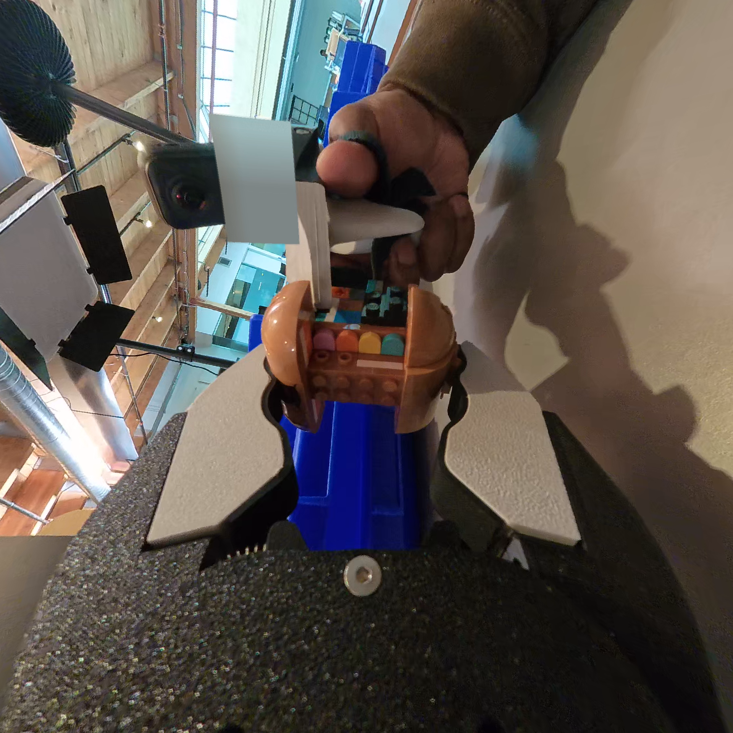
How far away does the brown sleeve near (456, 51) sit from the point where this was shot? [millimeters]

171 mm

Please estimate how far the spot at (311, 8) lies from the brown sleeve near (456, 51). [millimeters]

7114 mm

Where along the depth axis is the blue bin near (357, 476), counting from the camera? [millimeters]

204 mm

If you stretched a string from the blue bin near (357, 476) straight to the spot at (167, 29), how long would it be? [millimeters]

6942 mm

